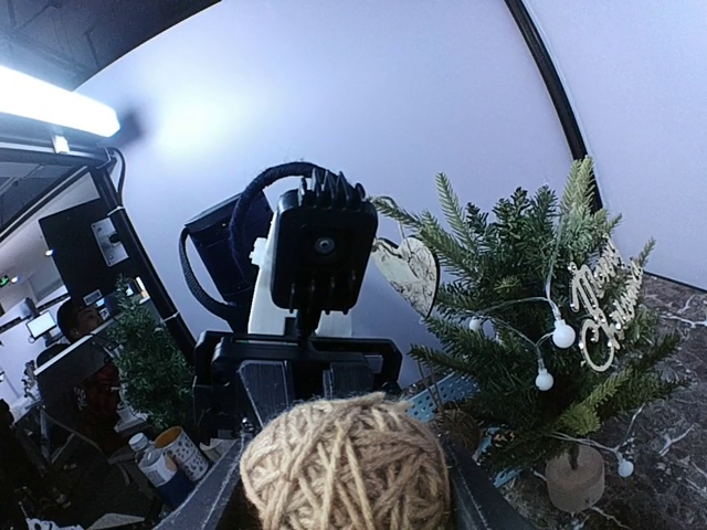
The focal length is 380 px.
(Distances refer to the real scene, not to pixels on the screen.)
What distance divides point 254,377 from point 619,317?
0.812 feet

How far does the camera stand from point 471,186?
0.779 m

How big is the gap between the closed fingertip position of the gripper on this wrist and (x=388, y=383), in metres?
0.096

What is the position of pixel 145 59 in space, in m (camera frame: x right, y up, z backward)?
(-0.412, 0.430, -0.633)

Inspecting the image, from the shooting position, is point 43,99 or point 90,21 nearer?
point 43,99

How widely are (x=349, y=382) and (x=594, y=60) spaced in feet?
2.759

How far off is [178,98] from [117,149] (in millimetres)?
167

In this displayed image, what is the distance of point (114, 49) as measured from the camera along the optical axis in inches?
99.19

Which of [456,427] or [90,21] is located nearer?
[456,427]

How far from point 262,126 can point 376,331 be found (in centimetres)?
49.0

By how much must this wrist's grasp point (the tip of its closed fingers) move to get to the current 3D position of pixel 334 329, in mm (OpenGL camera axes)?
(-5, 20, -94)

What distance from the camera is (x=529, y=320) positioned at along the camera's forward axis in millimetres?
293

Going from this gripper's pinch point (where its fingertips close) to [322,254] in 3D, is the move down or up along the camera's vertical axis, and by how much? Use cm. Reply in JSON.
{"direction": "up", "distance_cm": 5.6}

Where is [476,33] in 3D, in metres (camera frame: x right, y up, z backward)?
(0.302, 0.526, -0.712)

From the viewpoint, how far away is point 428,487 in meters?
0.066

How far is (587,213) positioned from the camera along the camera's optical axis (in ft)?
0.797

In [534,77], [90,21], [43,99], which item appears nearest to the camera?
[43,99]

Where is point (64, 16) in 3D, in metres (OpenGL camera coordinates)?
(-2.169, 1.941, -1.933)

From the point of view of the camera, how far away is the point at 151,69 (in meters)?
0.640

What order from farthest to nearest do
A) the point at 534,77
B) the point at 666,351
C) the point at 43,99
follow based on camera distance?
the point at 534,77 → the point at 43,99 → the point at 666,351

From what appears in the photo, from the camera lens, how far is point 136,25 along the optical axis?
2516mm

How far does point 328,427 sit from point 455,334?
1.039 feet

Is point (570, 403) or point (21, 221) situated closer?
point (570, 403)

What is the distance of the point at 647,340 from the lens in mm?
210

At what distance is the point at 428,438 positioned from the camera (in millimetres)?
75

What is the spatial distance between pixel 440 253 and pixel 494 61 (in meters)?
0.696

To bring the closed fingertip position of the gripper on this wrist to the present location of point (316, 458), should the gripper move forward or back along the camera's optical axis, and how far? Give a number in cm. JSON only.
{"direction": "back", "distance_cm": 2.7}
